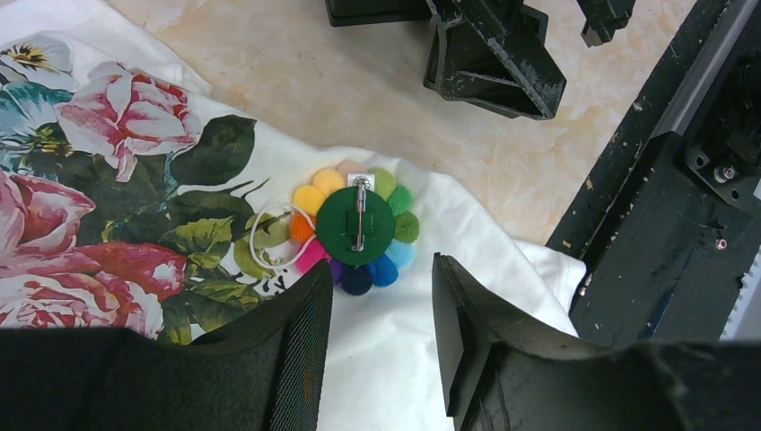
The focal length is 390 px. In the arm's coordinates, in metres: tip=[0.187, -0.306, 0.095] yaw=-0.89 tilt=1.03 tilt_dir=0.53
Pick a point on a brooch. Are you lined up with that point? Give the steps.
Brooch: at (357, 228)
Spot straight below the gripper: (358, 267)
Gap right in the picture ≈ -0.001 m
Gap up in the picture ≈ 0.020 m
Picture right, in the arm's axes = (cos(yaw), sin(yaw)) = (cos(-0.89), sin(-0.89)) = (0.629, -0.777)
Picture up, in the arm's axes = (-sin(yaw), cos(yaw)) = (0.777, 0.629)
Move = gap right * picture right + gap up * picture up = -0.001 * (0.629, -0.777) + 0.020 * (0.777, 0.629) = (0.015, 0.013) m
Goal = tip + move = (0.187, -0.306) + (0.015, 0.013) = (0.202, -0.293) m
Distance to move = sqrt(0.015^2 + 0.013^2) = 0.01985 m
Lined up (within 0.02 m)? 0.01985 < 0.02, so yes
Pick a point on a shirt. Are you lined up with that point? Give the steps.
Shirt: at (117, 179)
Spot straight below the gripper: (358, 267)
Gap right in the picture ≈ -0.108 m
Gap up in the picture ≈ 0.036 m
Picture right, in the arm's axes = (cos(yaw), sin(yaw)) = (cos(-0.89), sin(-0.89)) = (0.629, -0.777)
Picture up, in the arm's axes = (-sin(yaw), cos(yaw)) = (0.777, 0.629)
Move = gap right * picture right + gap up * picture up = -0.108 * (0.629, -0.777) + 0.036 * (0.777, 0.629) = (-0.040, 0.107) m
Goal = tip + move = (0.187, -0.306) + (-0.040, 0.107) = (0.147, -0.199) m
Distance to move = sqrt((-0.040)^2 + 0.107^2) = 0.114 m
Lined up (within 0.02 m)? 0.114 >= 0.02, so no
